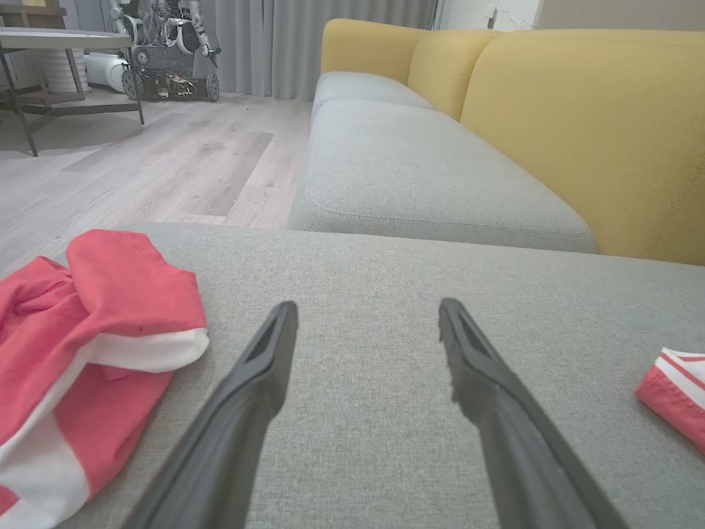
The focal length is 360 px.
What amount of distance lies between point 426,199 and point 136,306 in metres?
0.507

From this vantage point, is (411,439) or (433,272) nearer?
(411,439)

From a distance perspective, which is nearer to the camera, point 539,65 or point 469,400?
point 469,400

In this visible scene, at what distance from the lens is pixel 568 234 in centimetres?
62.5

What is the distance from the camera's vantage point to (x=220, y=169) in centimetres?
165.5

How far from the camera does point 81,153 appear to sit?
5.356 feet

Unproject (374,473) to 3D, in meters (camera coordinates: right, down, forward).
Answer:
(0.012, 0.113, 0.187)

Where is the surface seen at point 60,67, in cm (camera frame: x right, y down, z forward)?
(-201.6, -136.0, 250.3)

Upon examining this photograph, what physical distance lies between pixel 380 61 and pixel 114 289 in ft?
9.130

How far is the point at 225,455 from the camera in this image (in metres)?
0.061

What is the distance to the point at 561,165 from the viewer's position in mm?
821

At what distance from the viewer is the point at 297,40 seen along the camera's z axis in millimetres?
3269

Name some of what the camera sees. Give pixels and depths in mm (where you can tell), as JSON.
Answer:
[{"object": "yellow backrest", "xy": [630, 132], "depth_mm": 637}, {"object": "wooden floor", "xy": [117, 162], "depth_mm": 1596}, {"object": "table", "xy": [21, 40], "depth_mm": 1395}, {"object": "shorts", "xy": [43, 345]}]

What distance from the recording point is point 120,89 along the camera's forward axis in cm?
276.5

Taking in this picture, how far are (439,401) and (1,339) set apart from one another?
26.4cm

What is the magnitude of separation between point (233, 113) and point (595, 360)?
288.7 cm

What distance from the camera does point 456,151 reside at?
33.61 inches

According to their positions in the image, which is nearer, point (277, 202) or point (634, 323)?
point (634, 323)
